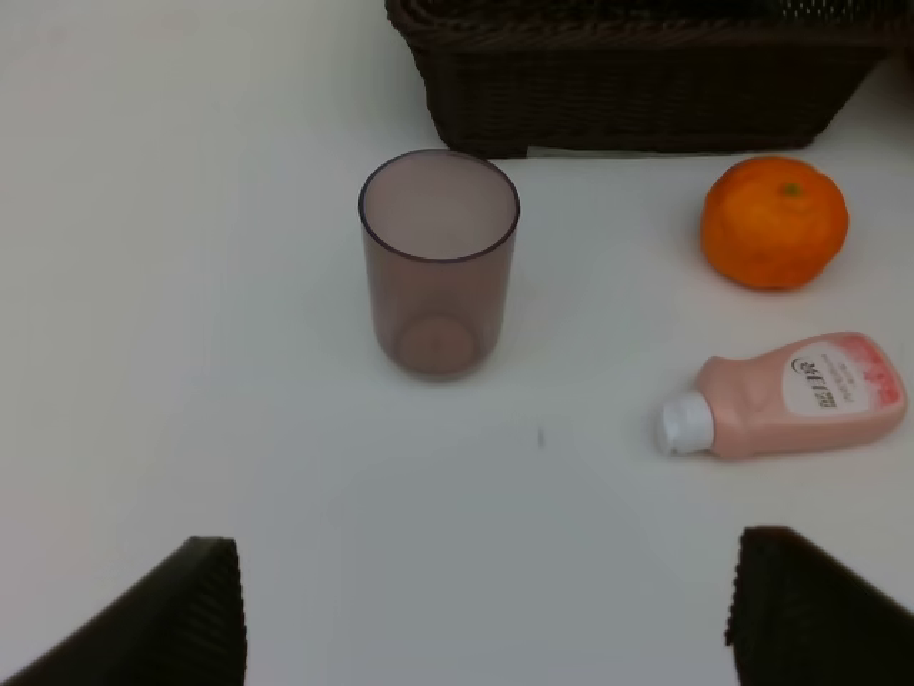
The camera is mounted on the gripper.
Looking at this image, is the cup too wide for a gripper whose fingers open to 4 centimeters?
yes
Which is it in the photo: is the cup to the left or to the right of the pink bottle?
left
Is the pink bottle narrow enough for gripper fingers that max out at 10 centimeters?
yes
Where is the cup vertically in the frame compared to the pink bottle, up or down?
up
